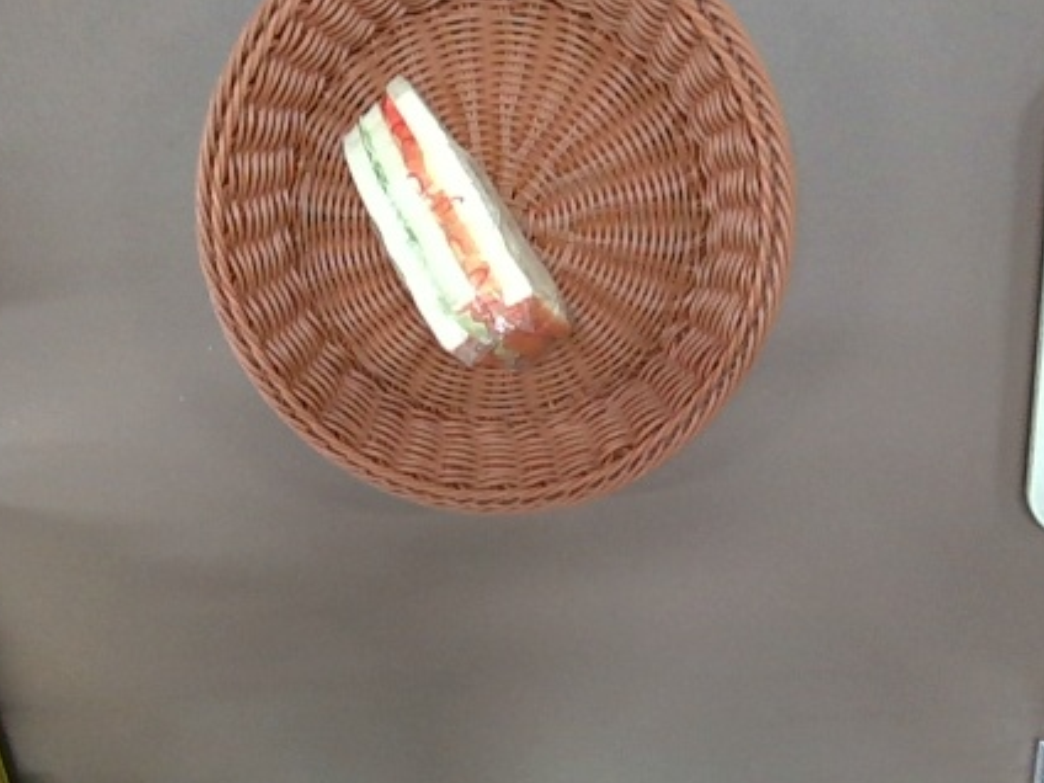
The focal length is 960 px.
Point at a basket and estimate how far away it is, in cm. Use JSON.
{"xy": [582, 62], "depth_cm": 47.5}
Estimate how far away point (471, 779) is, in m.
0.651
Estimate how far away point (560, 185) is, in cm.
49.4
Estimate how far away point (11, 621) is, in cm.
61.4
